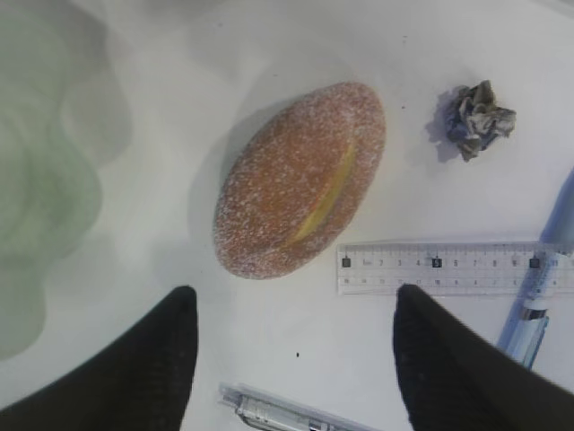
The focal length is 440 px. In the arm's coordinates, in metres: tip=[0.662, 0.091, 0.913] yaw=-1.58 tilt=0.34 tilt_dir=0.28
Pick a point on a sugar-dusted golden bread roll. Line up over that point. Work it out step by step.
Sugar-dusted golden bread roll: at (298, 183)
Where the gripper would land: (311, 261)
Offset right in the image ≈ -0.005 m
Offset up in the image ≈ 0.036 m
Image right, in the arm's axes = (cos(yaw), sin(yaw)) = (cos(-1.58), sin(-1.58)) = (-0.009, -1.000)
Image up, in the arm's axes = (-sin(yaw), cos(yaw)) = (1.000, -0.009)
Move = offset right * image right + offset up * image up = -0.005 * (-0.009, -1.000) + 0.036 * (1.000, -0.009) = (0.036, 0.005) m
Goal = tip + move = (0.662, 0.091) + (0.036, 0.005) = (0.698, 0.096) m
Length of the move = sqrt(0.036^2 + 0.005^2) = 0.036 m
Lined up before moving (within 0.02 m)? 0.036 >= 0.02, so no
